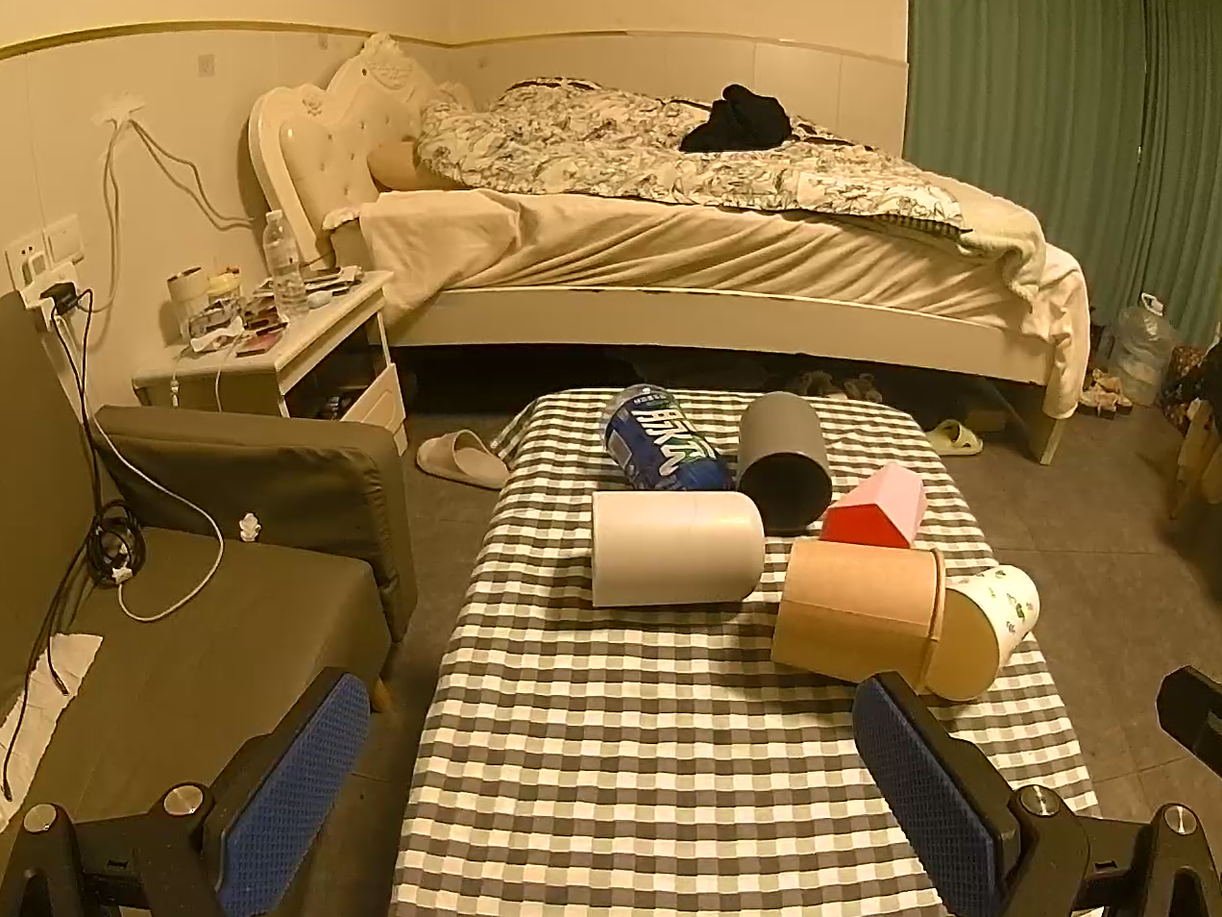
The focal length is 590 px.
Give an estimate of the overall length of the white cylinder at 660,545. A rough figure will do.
Roughly 0.10 metres
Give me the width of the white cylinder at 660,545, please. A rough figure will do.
Roughly 0.07 metres
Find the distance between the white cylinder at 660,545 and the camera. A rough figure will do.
Roughly 0.34 metres
